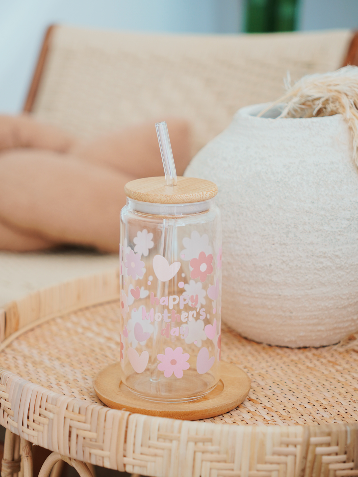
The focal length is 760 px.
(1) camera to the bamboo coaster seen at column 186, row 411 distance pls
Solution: About 54.3 cm
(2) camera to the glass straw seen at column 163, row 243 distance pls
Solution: About 55.7 cm
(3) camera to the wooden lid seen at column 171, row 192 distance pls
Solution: About 53.3 cm
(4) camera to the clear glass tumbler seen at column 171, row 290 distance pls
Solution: About 55.9 cm
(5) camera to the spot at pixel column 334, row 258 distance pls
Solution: About 61.7 cm
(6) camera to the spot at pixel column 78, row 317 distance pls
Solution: About 75.4 cm
